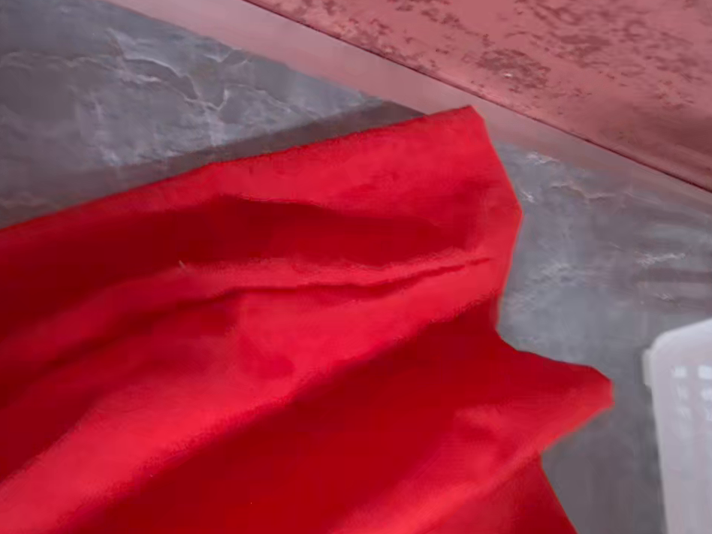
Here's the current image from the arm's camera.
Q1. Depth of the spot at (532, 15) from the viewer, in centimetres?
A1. That's 23.0 cm.

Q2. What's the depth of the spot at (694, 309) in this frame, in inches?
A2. Its depth is about 15.8 in.

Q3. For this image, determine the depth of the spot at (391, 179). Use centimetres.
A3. 19.8 cm.

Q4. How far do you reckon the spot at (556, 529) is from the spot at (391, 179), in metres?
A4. Estimated: 0.165 m.

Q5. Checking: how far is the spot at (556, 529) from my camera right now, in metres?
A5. The camera is 0.239 m from the spot at (556, 529).

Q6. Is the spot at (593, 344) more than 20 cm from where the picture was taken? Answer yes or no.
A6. Yes

